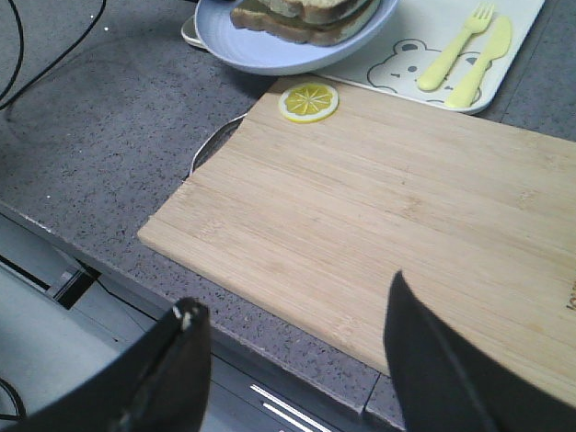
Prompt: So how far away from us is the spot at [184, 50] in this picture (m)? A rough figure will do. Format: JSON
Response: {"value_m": 0.55}

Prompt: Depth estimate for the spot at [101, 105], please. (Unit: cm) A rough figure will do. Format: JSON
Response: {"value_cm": 51}

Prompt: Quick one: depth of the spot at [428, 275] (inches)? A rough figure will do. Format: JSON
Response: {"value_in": 12}

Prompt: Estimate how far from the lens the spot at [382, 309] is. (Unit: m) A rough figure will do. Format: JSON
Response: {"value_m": 0.30}

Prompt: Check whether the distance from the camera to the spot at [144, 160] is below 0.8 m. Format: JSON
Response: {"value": true}

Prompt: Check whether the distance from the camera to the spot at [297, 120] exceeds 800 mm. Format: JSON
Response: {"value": false}

